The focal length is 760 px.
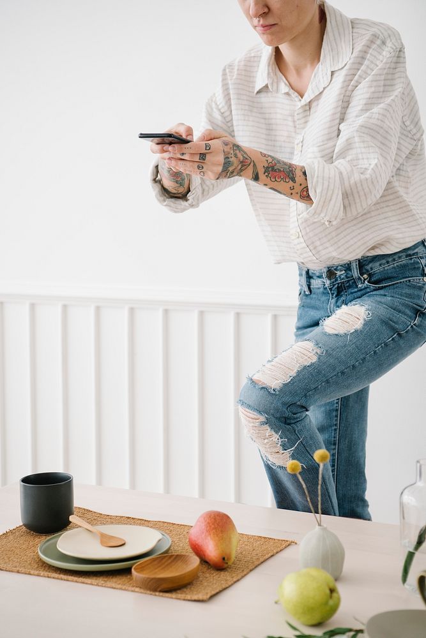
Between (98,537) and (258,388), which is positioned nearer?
(98,537)

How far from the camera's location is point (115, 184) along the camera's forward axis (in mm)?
2381

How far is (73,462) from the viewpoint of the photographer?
8.34 feet

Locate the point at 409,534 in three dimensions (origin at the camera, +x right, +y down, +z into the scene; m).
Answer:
(0.25, 0.27, 0.96)

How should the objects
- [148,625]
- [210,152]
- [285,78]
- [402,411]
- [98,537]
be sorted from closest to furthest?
[148,625]
[98,537]
[210,152]
[285,78]
[402,411]

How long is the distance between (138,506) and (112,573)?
0.96 feet

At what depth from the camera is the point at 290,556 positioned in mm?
1068

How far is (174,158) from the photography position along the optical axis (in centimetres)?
138

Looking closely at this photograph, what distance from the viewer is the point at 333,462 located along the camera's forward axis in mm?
1710

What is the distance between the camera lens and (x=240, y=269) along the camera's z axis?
7.42ft

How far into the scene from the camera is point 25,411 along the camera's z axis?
8.54ft

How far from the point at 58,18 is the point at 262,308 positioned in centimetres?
114

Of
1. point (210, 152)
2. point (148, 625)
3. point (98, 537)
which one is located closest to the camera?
point (148, 625)

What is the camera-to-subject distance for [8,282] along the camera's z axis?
256 centimetres

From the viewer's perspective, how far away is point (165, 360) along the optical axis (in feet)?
7.75

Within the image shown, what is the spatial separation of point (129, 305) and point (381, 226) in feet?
3.42

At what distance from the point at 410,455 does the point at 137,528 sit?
1.20 metres

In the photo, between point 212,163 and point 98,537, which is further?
point 212,163

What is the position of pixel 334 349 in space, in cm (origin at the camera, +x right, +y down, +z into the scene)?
(24, 6, 147)

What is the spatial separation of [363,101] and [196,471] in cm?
130

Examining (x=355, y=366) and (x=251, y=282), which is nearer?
(x=355, y=366)

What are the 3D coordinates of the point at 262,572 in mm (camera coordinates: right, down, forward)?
(66, 341, 1016)

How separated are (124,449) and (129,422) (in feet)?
0.32
